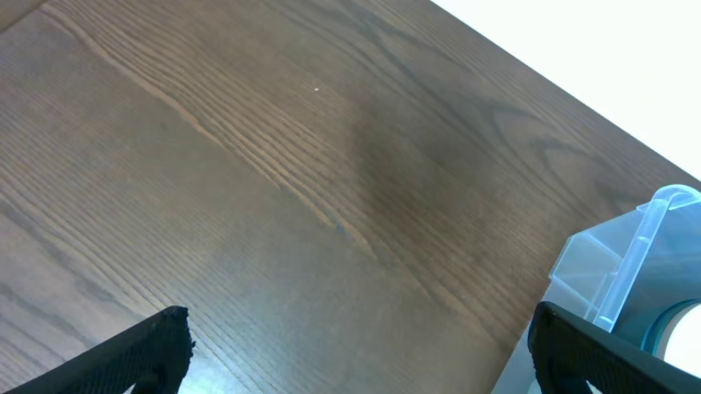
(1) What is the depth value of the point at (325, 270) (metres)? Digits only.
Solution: 0.387
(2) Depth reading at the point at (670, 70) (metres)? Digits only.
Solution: 0.410
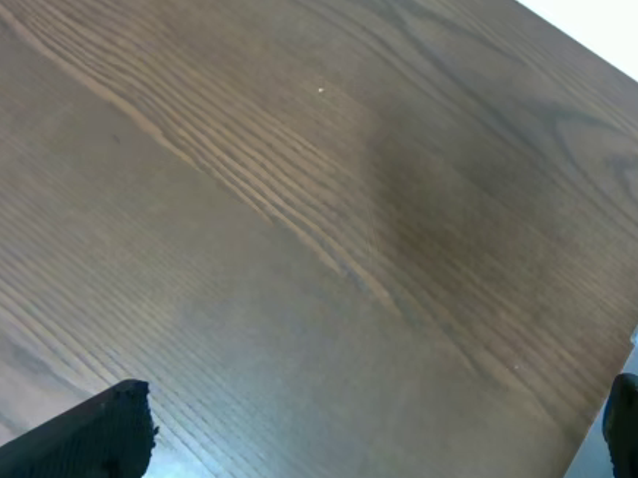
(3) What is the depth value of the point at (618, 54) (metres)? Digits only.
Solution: 0.457
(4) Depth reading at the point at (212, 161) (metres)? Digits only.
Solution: 0.426
